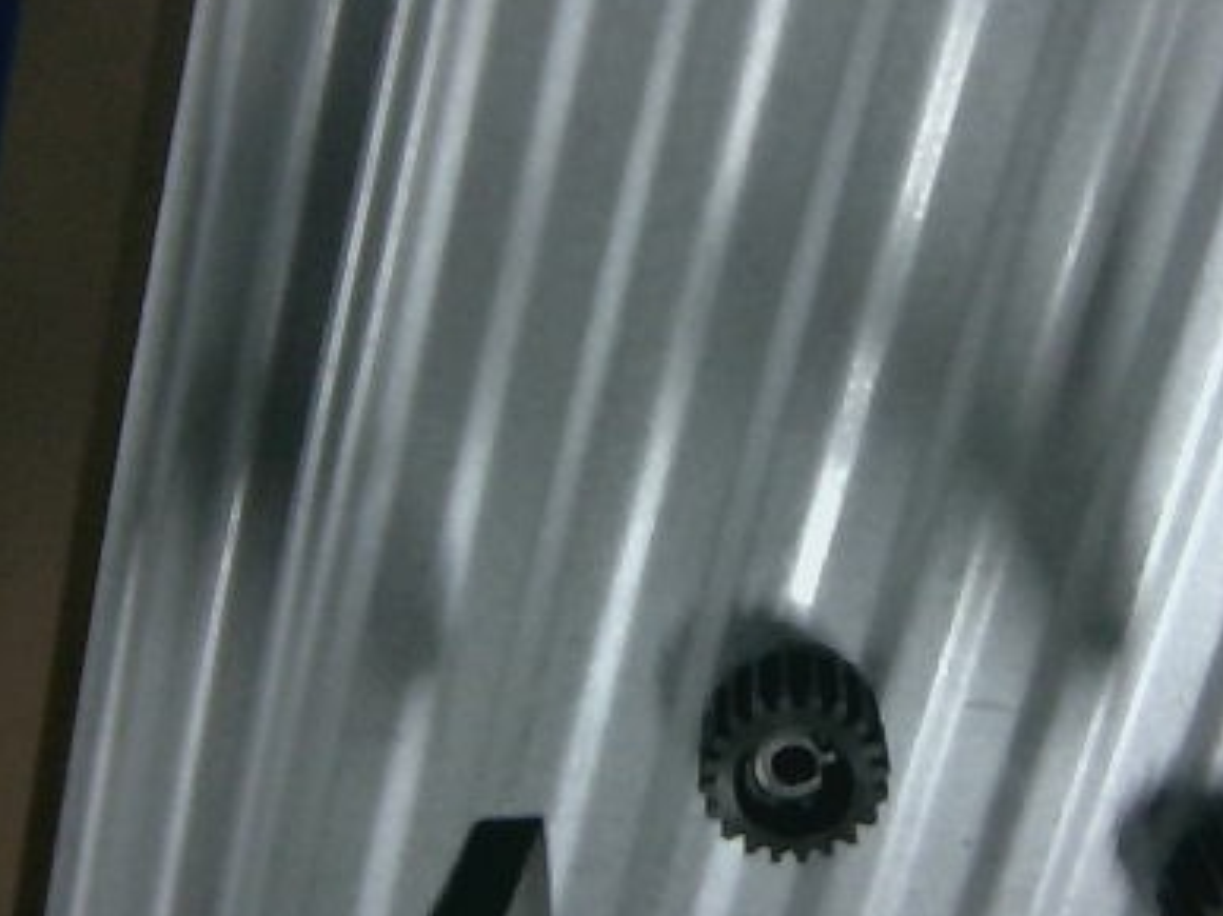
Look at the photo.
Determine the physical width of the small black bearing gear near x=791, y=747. 2.1 centimetres
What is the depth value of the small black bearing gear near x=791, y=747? 16.8 centimetres
